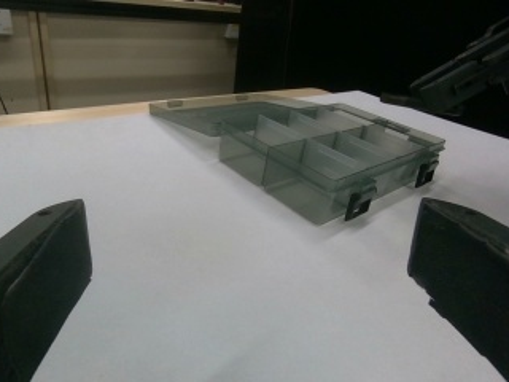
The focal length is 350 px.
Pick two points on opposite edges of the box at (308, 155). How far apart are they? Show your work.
True size: about 30.0 cm
Endpoints: (153, 102), (398, 187)
Apparent size = sqrt((398 - 153)^2 + (187 - 102)^2) = 259 px
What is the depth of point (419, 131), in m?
0.373
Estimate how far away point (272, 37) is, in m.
1.461
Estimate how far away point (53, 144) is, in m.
0.327
